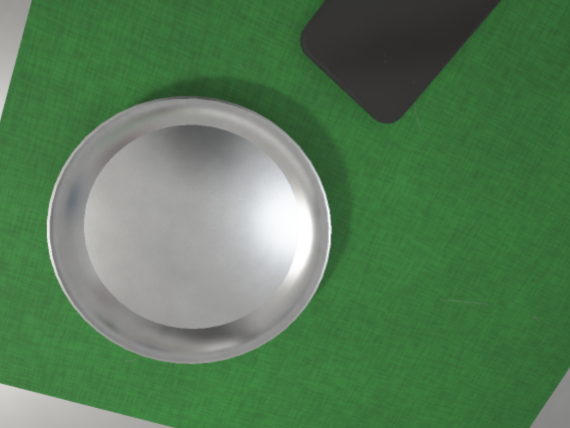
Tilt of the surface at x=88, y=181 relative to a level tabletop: 25°
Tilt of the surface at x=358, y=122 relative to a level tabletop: 0°
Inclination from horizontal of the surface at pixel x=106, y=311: 36°
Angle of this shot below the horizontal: 72°
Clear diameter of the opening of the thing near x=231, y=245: 151 millimeters
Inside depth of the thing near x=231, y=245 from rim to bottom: 15 millimeters
